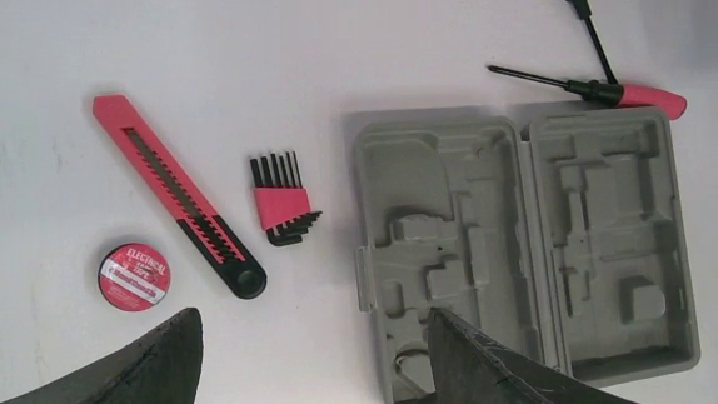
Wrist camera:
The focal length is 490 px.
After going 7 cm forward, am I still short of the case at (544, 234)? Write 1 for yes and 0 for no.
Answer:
1
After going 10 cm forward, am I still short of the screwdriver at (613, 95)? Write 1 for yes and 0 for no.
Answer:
1
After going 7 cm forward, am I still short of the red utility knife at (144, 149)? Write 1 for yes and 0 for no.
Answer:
1
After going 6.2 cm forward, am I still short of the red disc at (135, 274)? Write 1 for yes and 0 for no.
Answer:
1
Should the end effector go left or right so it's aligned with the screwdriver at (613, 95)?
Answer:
right
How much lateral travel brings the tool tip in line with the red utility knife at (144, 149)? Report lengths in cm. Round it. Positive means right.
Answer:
-11
